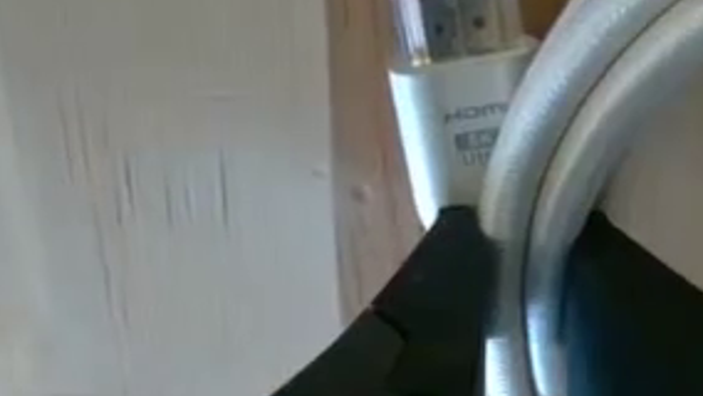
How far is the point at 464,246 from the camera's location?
92 mm

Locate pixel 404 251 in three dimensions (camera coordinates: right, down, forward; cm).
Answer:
(0.7, 0.6, 9.7)

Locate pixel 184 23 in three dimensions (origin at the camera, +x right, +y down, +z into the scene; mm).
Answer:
(-17, -18, 82)

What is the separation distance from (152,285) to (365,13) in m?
0.042

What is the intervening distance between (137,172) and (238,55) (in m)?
0.018

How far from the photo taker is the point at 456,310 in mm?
77

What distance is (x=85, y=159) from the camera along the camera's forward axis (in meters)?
0.091

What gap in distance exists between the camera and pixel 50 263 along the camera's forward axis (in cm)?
9.8

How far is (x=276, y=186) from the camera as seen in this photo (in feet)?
0.300

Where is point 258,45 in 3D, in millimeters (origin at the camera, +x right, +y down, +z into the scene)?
(-9, -16, 83)

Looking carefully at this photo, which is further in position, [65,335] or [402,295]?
[65,335]

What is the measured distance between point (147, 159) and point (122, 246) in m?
0.012

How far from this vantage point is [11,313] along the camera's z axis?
0.102m

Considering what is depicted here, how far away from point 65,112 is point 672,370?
0.214ft

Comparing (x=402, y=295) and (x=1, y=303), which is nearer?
(x=402, y=295)

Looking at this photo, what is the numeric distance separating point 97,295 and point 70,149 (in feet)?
0.063

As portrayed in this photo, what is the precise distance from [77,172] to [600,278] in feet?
0.189

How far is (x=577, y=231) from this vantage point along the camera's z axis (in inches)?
3.56

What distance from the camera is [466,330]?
0.073 meters

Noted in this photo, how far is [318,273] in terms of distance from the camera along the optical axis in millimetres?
97
